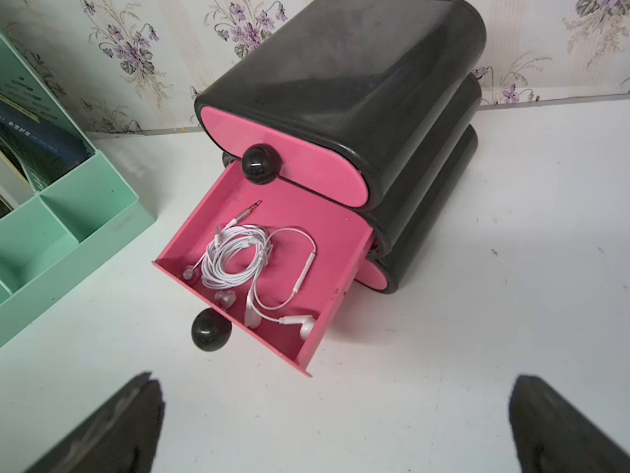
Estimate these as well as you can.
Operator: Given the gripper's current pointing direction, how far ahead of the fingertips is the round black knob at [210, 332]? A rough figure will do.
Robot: 14 centimeters
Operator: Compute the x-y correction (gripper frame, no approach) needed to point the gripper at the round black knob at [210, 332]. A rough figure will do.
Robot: 9 centimeters left / 13 centimeters down
